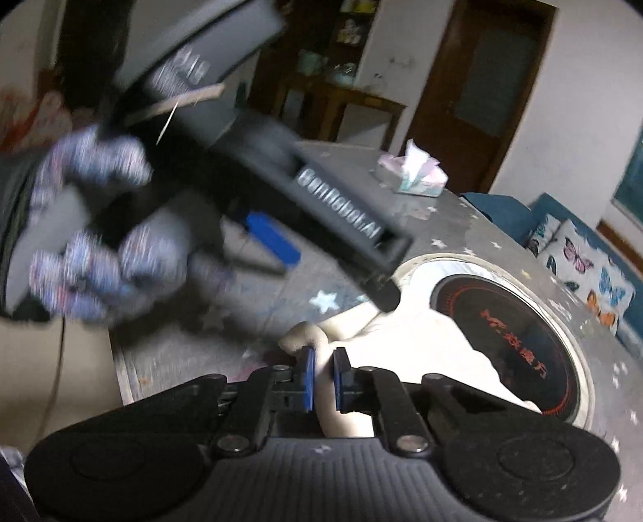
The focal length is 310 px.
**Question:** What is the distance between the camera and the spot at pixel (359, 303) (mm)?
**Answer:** 271

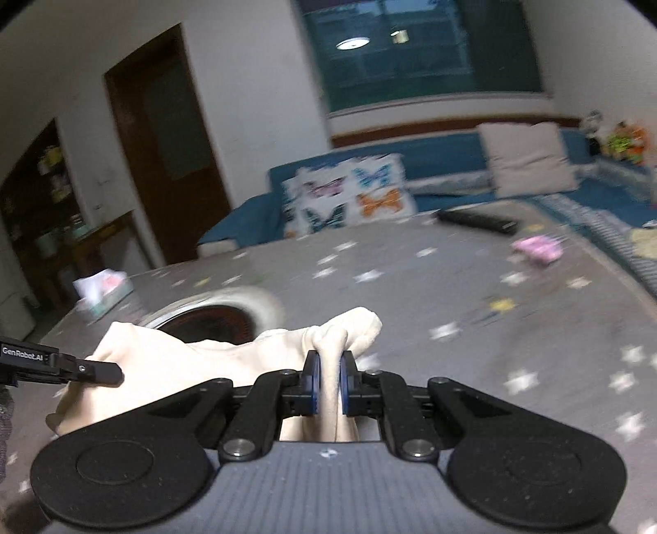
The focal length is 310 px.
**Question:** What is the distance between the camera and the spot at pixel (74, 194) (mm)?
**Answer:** 2156

